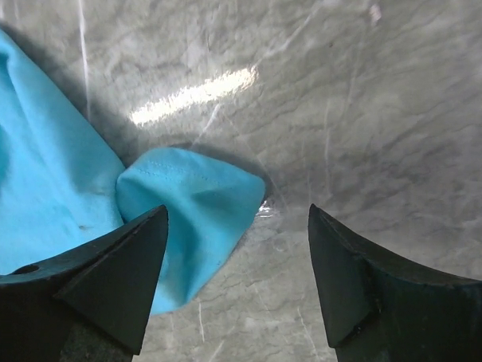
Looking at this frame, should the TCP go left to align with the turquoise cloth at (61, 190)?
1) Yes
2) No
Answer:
1) Yes
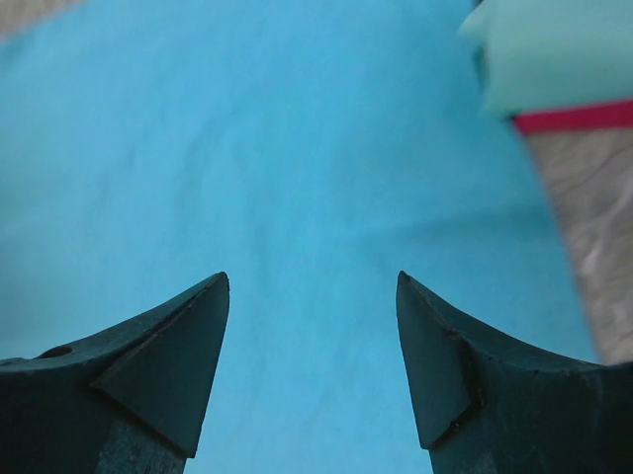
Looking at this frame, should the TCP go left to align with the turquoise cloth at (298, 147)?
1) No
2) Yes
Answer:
2) Yes
